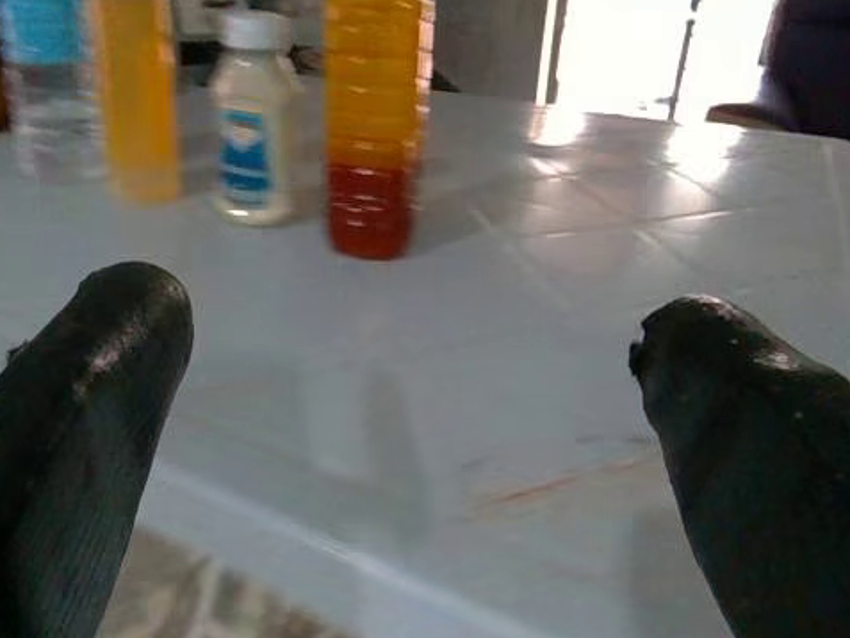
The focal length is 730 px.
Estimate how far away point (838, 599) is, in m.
0.064
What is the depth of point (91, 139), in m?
0.562
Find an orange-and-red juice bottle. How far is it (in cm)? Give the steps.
Pixel: (373, 82)
Edges: (325, 83), (430, 83)
Apparent size = 430 - 325 = 105 px
Physical size: about 6.0 cm
Depth = focal length * physical size / apparent size = 730 * 6.0 / 105 = 41.7 cm
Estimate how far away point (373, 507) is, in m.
0.257
